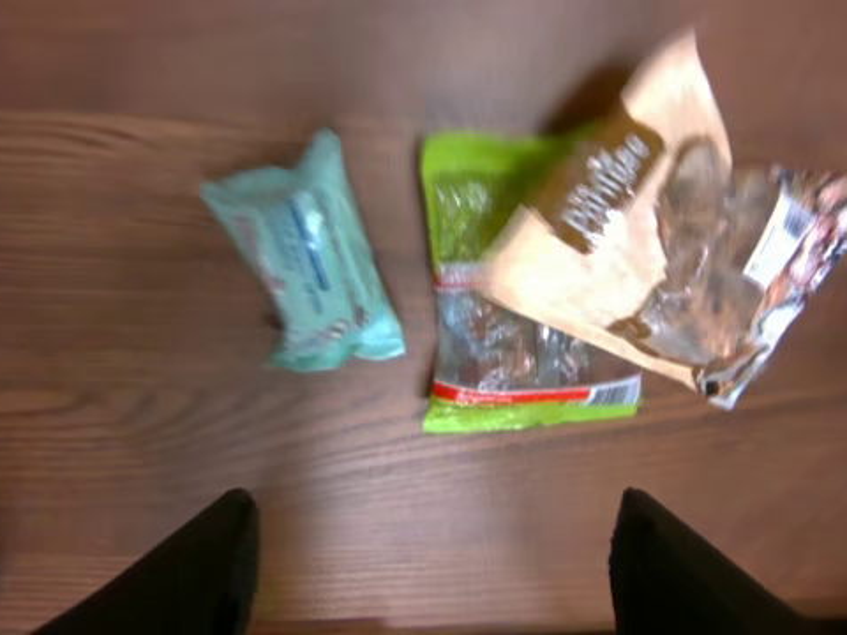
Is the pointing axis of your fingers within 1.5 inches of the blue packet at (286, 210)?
no
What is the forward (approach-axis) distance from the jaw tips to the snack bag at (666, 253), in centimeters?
23.2 centimeters
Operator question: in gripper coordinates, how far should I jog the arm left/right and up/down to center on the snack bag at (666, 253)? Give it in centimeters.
13.3 centimeters to the right, then 3.5 centimeters down
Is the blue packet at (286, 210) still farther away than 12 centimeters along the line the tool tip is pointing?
yes
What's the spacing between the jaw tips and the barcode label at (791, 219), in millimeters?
325 millimeters
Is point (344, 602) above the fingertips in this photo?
no
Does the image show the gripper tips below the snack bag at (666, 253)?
yes
